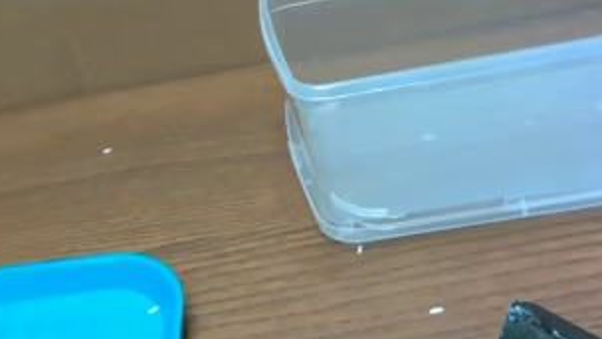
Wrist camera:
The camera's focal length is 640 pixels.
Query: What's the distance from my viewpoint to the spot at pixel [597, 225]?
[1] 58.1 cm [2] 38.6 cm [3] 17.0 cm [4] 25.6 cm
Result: [2] 38.6 cm
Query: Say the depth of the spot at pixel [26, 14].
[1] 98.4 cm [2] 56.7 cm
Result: [2] 56.7 cm
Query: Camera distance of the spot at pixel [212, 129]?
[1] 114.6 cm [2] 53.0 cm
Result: [2] 53.0 cm
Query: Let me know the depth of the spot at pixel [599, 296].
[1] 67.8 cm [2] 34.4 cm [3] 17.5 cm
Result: [2] 34.4 cm
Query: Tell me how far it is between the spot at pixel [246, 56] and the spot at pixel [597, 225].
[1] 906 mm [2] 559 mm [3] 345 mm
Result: [3] 345 mm
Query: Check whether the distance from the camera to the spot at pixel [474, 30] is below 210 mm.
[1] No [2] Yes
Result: [1] No
